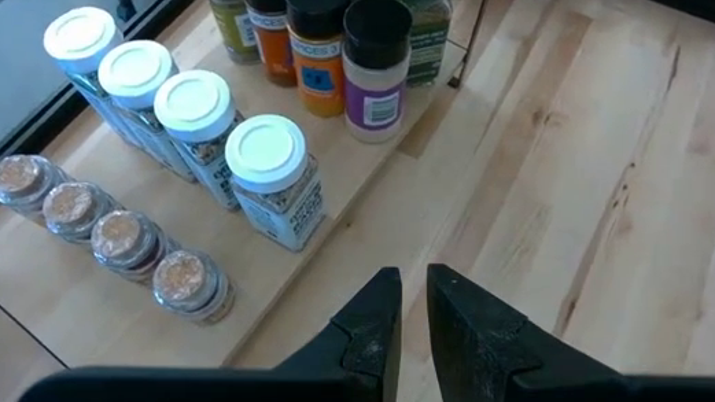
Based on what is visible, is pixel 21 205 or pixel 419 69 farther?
pixel 419 69

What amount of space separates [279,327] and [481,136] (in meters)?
0.258

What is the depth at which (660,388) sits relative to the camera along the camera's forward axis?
1.31 inches

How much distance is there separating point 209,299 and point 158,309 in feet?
0.207

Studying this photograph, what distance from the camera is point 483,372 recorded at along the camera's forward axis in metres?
0.065

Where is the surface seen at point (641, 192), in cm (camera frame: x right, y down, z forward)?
(26.5, -0.8, 40.5)

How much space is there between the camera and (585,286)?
36.8cm

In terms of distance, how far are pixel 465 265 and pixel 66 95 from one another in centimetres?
41.5

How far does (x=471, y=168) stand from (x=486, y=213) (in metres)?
0.047

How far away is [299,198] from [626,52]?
1.372 ft

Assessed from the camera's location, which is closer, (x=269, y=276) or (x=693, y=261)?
(x=269, y=276)

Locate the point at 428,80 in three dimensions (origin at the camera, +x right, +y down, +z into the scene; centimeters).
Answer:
(6.4, -10.8, 39.8)

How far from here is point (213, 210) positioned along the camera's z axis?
35.2 cm

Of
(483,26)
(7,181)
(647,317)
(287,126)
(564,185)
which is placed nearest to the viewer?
(287,126)

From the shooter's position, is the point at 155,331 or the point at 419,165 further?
the point at 419,165

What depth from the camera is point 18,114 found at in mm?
1433

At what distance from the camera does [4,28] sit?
1584 millimetres

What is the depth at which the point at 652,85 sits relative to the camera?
1.505 feet

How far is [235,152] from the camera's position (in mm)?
249

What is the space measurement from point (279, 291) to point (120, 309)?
114 millimetres

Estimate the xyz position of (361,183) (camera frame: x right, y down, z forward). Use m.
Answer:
(0.004, -0.014, 0.362)

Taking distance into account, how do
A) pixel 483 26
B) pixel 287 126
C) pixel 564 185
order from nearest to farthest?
pixel 287 126
pixel 564 185
pixel 483 26

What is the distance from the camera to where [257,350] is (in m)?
0.351
